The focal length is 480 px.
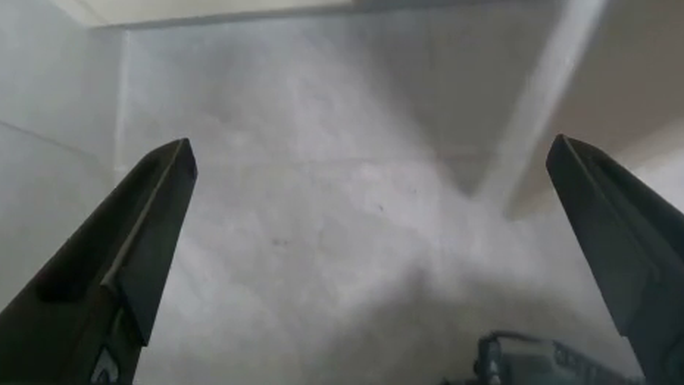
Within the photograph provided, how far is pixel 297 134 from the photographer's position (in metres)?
0.83

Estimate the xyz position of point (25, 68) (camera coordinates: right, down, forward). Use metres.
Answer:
(-0.443, -0.174, 0.645)

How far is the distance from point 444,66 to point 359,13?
0.609 ft

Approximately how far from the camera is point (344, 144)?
2.679 ft

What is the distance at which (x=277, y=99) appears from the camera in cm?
84.8

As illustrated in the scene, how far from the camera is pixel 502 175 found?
2.527 feet

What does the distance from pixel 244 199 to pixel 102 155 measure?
0.26m

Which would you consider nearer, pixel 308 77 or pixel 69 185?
pixel 69 185

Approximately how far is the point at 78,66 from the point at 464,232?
0.68 metres

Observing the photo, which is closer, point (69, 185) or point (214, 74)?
point (69, 185)

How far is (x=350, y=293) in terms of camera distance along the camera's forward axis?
0.77 m

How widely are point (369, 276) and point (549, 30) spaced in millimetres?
523

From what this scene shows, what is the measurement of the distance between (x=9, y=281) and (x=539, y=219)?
0.76 m

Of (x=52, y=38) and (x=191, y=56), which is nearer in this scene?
(x=52, y=38)

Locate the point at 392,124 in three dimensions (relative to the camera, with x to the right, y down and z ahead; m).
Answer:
(0.085, -0.117, 0.814)

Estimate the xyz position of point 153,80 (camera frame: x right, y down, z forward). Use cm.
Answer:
(-35.5, -21.1, 88.0)

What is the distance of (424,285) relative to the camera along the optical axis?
0.75 m

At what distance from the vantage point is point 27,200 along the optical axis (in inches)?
25.61

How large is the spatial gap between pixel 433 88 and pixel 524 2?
0.743ft

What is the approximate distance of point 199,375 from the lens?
77.0 centimetres

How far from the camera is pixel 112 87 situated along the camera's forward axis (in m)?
0.85
